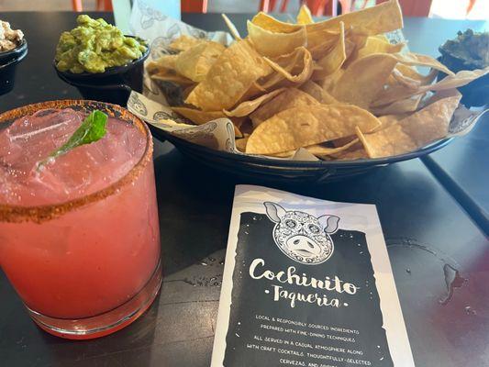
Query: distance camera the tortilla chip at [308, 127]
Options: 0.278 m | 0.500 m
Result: 0.500 m
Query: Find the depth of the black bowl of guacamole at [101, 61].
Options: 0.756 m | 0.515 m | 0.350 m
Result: 0.515 m
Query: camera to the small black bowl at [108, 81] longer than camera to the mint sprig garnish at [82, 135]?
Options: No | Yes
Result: Yes
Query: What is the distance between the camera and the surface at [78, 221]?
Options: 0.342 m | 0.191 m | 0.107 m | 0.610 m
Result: 0.342 m
